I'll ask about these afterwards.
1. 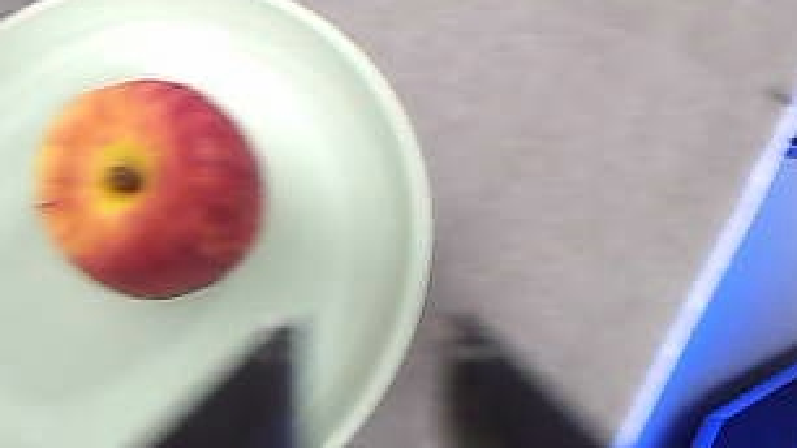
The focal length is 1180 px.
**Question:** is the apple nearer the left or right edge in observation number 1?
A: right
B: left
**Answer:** B

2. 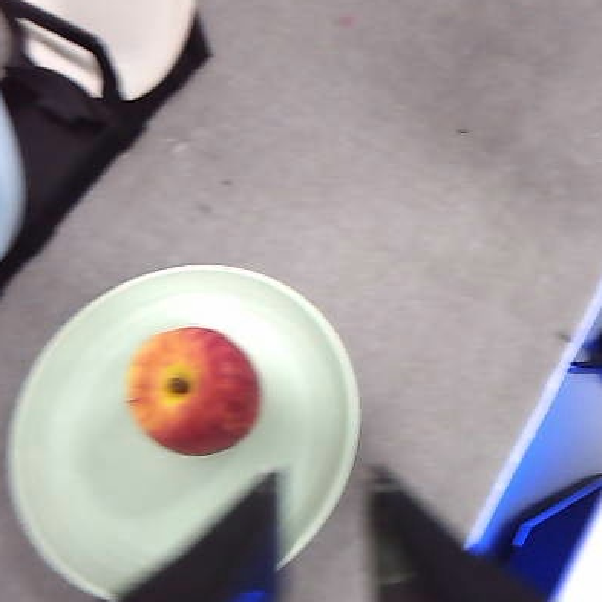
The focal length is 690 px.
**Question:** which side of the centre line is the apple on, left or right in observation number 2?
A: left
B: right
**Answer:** A

